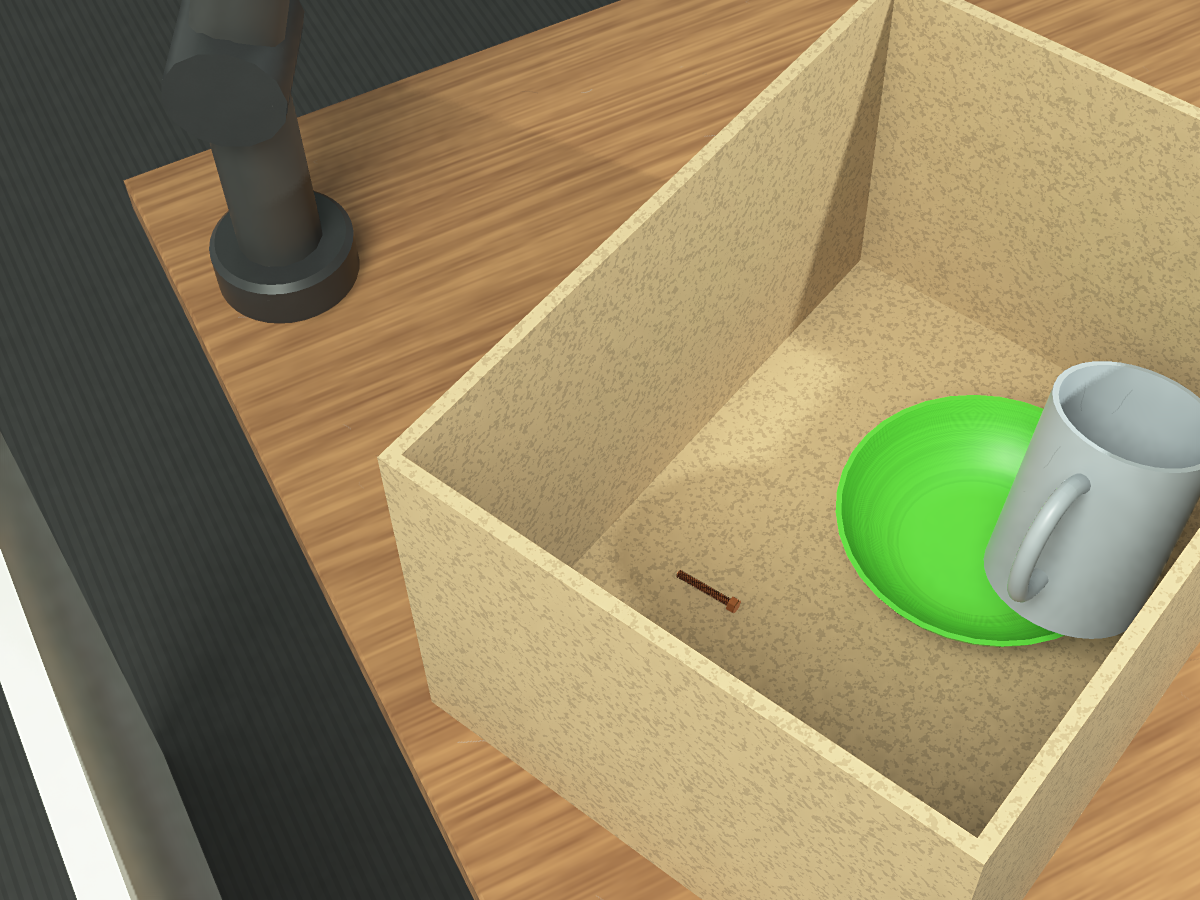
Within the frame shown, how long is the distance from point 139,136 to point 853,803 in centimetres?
177.3

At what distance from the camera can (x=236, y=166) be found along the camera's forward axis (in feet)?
3.320

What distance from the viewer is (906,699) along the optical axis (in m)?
0.930

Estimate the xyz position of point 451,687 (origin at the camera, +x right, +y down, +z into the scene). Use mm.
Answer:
(-75, 120, 904)

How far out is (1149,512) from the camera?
831mm

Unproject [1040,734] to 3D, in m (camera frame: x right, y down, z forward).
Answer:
(0.226, 0.146, 0.916)

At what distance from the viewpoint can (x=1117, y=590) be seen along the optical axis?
2.834 feet

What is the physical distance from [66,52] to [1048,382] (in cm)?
167.4

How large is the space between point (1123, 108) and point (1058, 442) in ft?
0.599

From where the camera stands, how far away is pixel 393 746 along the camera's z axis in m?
1.729

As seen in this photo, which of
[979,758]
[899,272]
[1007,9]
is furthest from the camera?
[1007,9]

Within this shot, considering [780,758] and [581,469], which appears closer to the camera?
[780,758]

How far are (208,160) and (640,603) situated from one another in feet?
1.470

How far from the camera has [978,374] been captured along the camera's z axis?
105.5 centimetres

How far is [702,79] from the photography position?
121.5 centimetres

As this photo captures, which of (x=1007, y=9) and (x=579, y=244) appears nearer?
(x=579, y=244)

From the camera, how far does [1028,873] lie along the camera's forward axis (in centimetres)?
81.8
